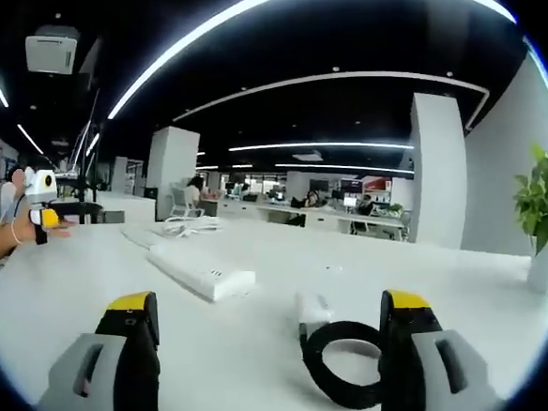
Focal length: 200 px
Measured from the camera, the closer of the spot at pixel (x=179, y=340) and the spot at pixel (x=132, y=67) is the spot at pixel (x=179, y=340).
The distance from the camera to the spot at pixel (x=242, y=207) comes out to 9.9 feet.
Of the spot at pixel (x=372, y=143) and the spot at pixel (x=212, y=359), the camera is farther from the spot at pixel (x=372, y=143).
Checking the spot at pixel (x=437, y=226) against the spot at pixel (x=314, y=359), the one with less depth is the spot at pixel (x=314, y=359).
